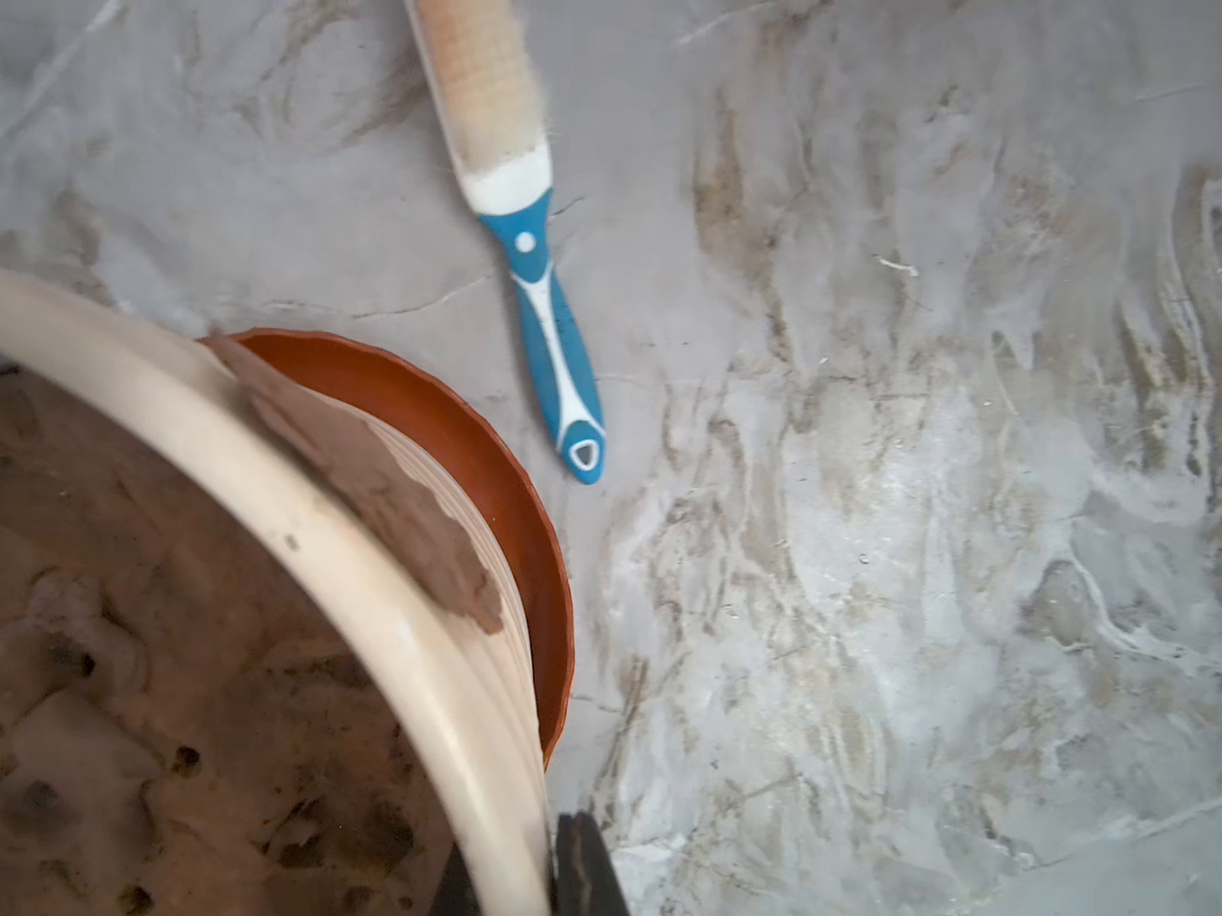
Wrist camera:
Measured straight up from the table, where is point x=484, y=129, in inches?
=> 1.0
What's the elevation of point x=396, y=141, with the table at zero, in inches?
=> 0.0
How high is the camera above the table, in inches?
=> 9.2
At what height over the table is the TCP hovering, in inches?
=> 5.7
